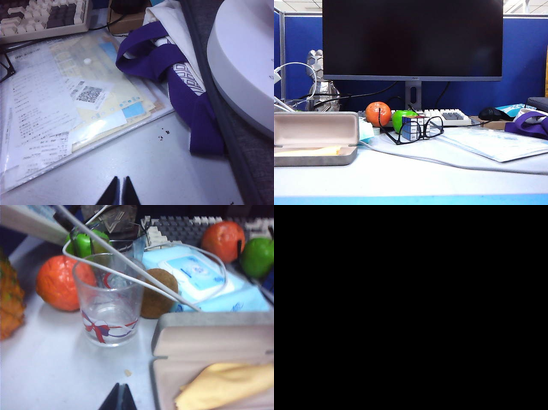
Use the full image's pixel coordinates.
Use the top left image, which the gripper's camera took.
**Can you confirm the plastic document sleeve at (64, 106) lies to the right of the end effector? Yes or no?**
no

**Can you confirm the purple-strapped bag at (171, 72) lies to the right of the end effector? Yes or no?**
yes

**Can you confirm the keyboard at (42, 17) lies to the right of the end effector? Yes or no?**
no

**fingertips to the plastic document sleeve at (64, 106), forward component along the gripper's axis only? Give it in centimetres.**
15.7

